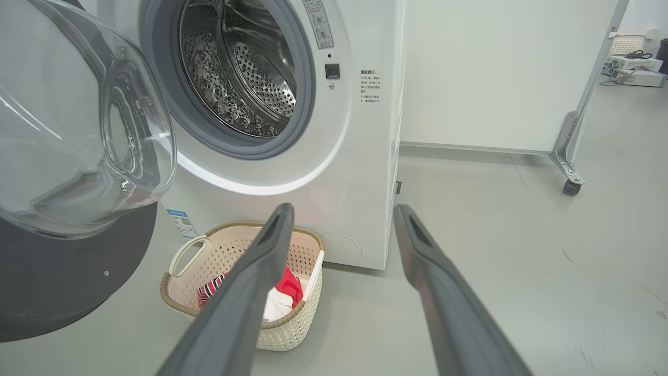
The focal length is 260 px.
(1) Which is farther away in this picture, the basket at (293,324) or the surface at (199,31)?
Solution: surface at (199,31)
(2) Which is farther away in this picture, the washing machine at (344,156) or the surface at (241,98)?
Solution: surface at (241,98)
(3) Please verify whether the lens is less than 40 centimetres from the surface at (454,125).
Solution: no
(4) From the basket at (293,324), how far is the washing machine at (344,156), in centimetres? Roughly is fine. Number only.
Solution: 27
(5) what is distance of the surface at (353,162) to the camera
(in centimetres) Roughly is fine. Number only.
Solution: 41
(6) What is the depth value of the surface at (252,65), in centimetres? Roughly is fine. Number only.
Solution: 68
